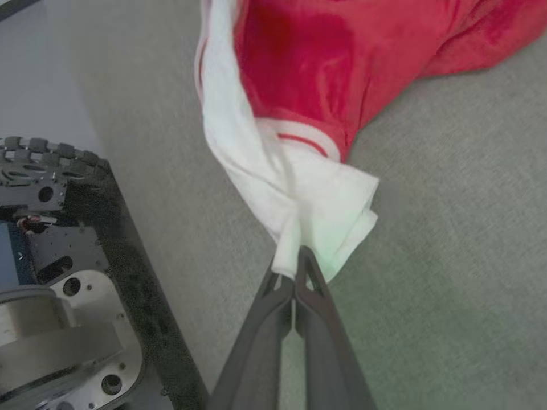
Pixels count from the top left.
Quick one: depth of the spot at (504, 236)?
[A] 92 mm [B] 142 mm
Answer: [B] 142 mm
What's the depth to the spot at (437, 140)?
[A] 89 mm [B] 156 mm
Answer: [B] 156 mm
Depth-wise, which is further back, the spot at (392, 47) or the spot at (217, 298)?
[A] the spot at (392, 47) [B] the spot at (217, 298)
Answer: [B] the spot at (217, 298)
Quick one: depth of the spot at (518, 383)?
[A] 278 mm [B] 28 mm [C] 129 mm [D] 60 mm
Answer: [C] 129 mm
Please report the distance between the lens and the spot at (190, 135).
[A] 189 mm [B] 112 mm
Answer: [A] 189 mm
